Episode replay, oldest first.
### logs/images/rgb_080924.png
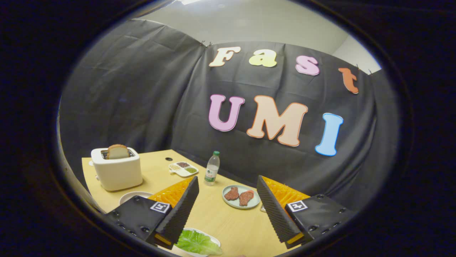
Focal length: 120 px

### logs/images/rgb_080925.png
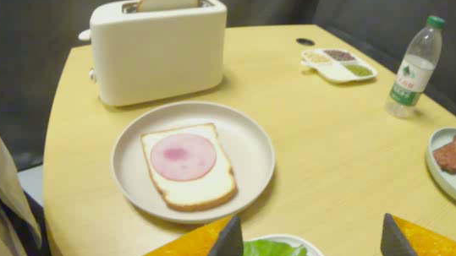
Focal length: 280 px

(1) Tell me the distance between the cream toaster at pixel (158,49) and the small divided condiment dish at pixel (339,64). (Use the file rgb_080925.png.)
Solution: About 40.4 centimetres, straight-line.
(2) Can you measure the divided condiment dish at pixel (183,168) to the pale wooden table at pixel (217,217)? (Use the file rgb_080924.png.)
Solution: 41.1 centimetres or so.
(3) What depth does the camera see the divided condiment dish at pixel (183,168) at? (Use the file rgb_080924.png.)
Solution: Maybe 64.8 centimetres.
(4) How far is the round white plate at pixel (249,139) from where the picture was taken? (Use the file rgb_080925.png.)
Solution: It's roughly 38.0 centimetres from the lens.
